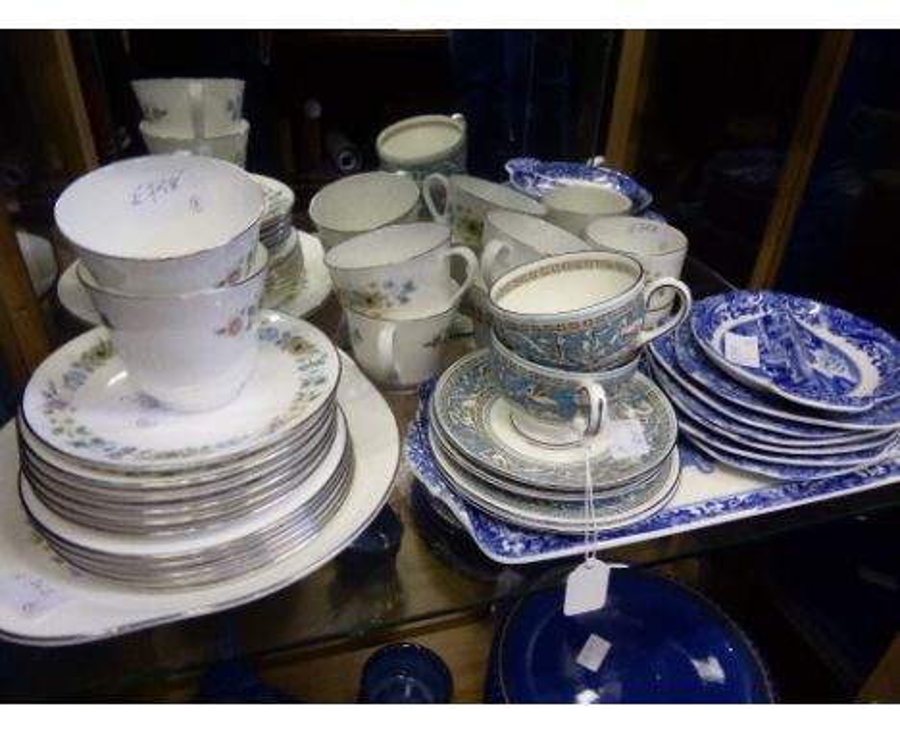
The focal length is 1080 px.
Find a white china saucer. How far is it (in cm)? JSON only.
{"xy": [164, 435], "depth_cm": 48.7}
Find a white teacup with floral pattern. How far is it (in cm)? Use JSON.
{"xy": [164, 224], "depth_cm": 50.9}
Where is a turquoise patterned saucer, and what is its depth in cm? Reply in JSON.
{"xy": [547, 466], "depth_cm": 54.6}
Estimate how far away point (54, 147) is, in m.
0.572
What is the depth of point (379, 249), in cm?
62.9
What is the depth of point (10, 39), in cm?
53.7
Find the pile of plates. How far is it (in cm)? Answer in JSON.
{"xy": [183, 462], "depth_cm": 46.5}
